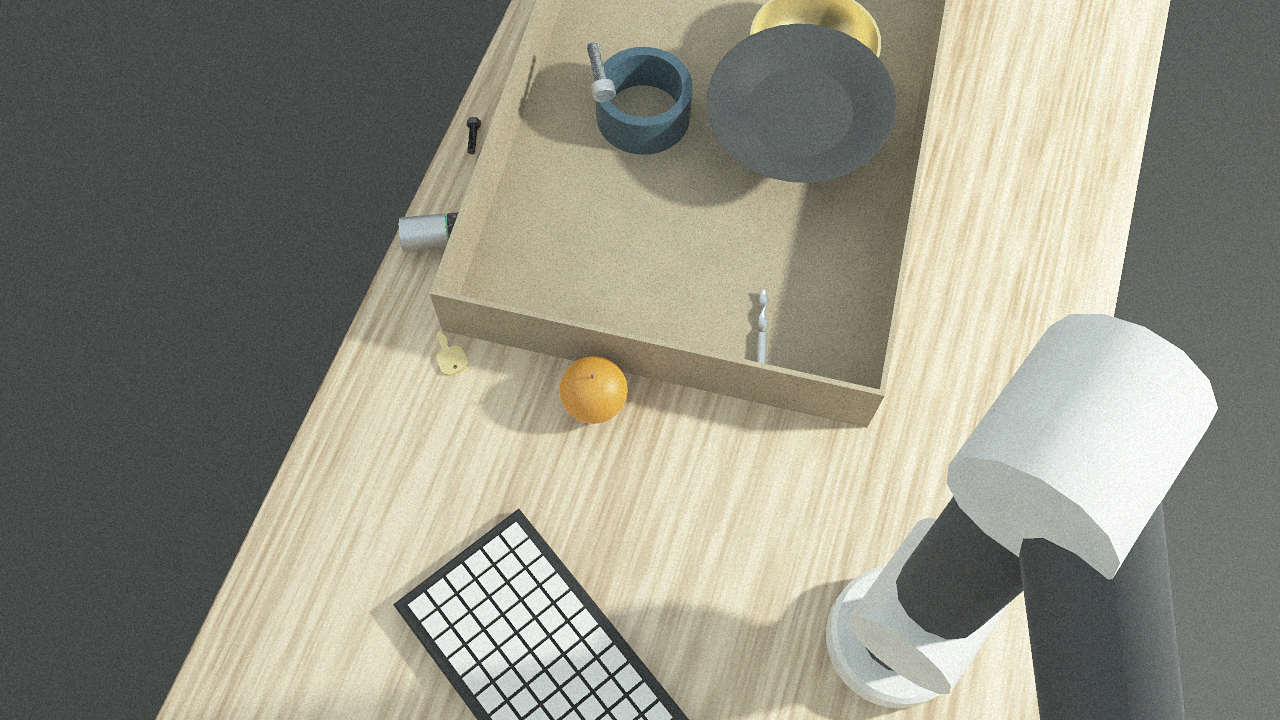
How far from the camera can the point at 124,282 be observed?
1813 mm

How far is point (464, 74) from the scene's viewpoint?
1.99 metres

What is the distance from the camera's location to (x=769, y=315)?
1.04 meters

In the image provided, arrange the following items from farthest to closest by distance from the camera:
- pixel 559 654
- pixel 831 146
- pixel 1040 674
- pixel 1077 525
1. pixel 831 146
2. pixel 559 654
3. pixel 1040 674
4. pixel 1077 525

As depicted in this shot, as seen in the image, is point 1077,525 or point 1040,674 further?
point 1040,674

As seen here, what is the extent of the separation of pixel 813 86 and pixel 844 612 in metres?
0.51

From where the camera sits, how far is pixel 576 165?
1.11 m

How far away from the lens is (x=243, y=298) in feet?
5.91

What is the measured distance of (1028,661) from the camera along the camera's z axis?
0.91 m

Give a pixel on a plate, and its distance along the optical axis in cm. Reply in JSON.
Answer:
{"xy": [801, 103], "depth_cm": 107.8}

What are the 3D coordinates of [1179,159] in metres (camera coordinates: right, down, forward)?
(0.939, -0.349, 1.930)

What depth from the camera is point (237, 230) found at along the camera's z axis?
6.086 ft

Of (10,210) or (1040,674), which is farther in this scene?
(10,210)

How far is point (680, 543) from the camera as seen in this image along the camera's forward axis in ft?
3.12

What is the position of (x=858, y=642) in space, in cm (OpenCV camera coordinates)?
(17.4, 22.5, 88.5)

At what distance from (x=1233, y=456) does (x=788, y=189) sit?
1028 millimetres

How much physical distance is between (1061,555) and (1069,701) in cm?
7.2

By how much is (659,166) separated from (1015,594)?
60.3cm
